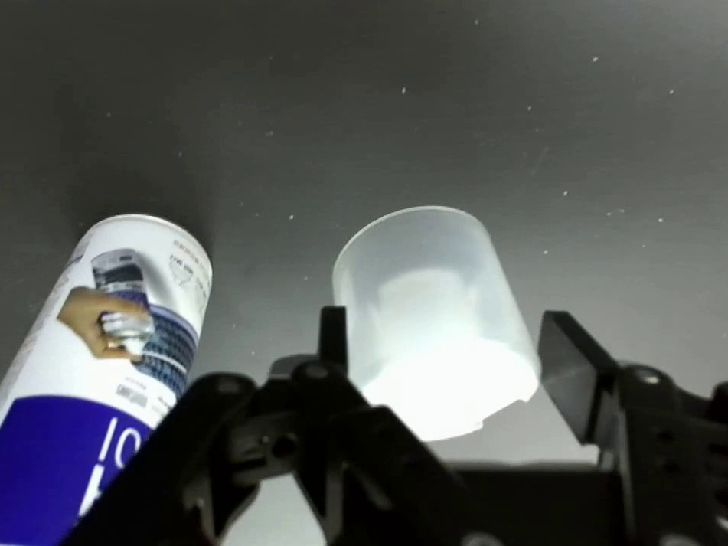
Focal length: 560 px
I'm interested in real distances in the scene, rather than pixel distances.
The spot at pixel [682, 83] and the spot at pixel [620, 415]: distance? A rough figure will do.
Around 17 cm, point to point.
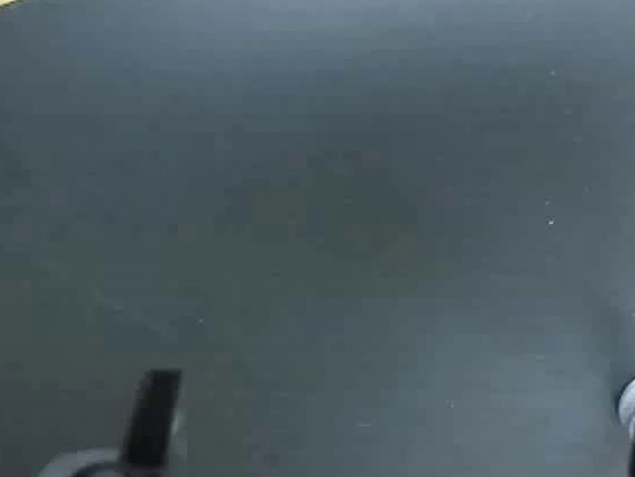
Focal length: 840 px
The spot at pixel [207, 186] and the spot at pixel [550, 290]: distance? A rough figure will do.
Around 23 cm, point to point.
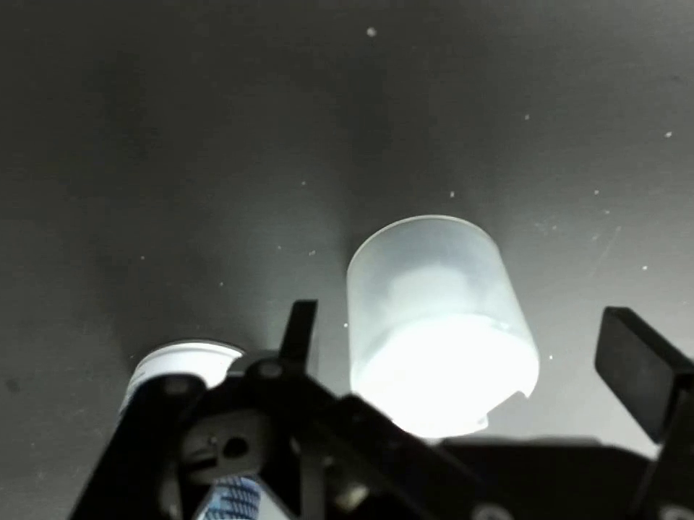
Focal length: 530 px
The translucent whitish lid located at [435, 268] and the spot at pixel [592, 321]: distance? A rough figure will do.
Around 10 cm, point to point.
